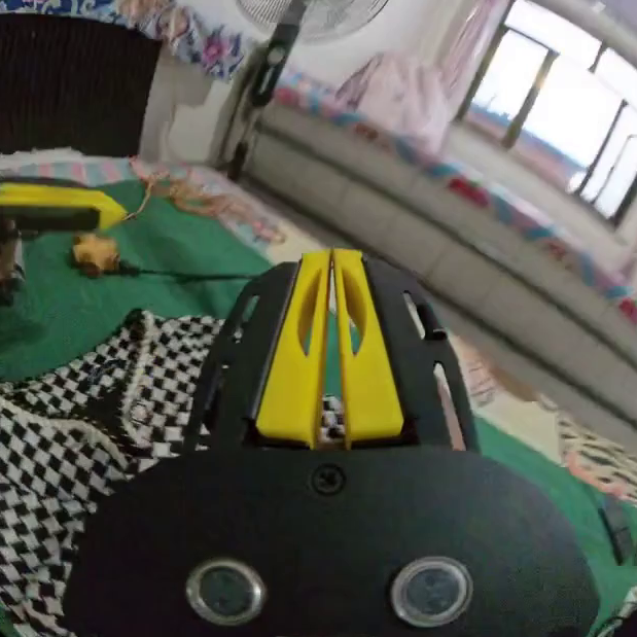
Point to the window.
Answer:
[576,114]

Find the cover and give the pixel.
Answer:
(61, 306)

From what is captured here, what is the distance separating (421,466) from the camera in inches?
2.06

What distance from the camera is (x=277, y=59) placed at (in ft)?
2.470

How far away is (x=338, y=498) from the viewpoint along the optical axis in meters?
0.050

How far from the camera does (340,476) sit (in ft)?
0.176

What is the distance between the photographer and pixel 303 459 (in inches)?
2.20

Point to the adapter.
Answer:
(93, 254)

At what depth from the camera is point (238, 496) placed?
0.051m

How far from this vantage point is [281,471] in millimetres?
54

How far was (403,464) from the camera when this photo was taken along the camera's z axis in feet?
0.175

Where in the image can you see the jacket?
(47,419)
